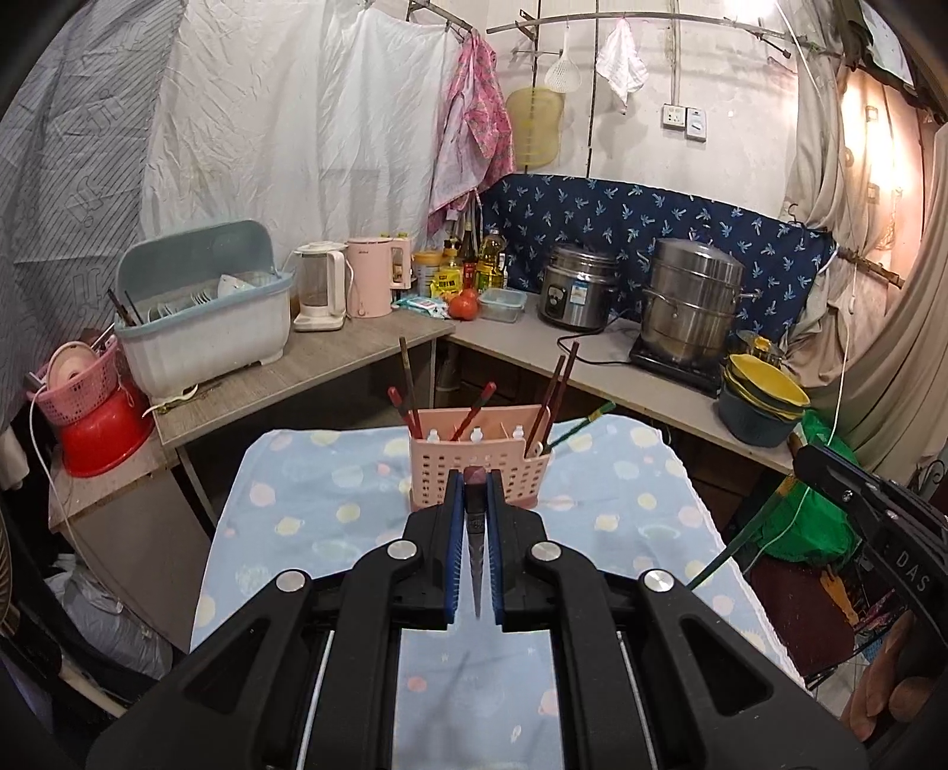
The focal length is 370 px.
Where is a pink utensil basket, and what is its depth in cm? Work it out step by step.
Location: (502, 453)
Endpoints: (411, 458), (550, 456)
Apparent span = √((550 - 411)² + (458 - 456)²) = 139 px
True span ≈ 18.1 cm
Depth = focal length × true span / apparent span = 370 × 18.1 / 139 = 48.2 cm
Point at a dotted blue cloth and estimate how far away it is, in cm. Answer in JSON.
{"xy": [314, 498], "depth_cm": 48.7}
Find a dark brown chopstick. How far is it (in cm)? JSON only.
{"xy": [551, 386], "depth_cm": 48.8}
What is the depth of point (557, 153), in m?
1.289
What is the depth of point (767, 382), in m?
0.687
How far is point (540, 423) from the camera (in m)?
0.497
